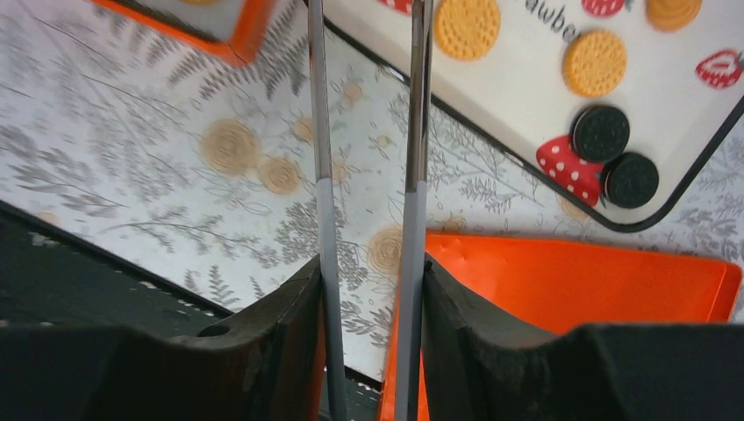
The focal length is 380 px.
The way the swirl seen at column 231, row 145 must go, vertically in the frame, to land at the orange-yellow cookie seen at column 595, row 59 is up.
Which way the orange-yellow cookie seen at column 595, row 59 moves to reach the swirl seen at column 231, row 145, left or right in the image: left.
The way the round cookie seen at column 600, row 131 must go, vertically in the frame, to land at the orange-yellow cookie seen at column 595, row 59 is up.
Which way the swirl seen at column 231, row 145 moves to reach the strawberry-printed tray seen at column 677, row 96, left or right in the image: right.
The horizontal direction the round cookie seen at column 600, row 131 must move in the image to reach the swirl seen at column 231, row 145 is left.
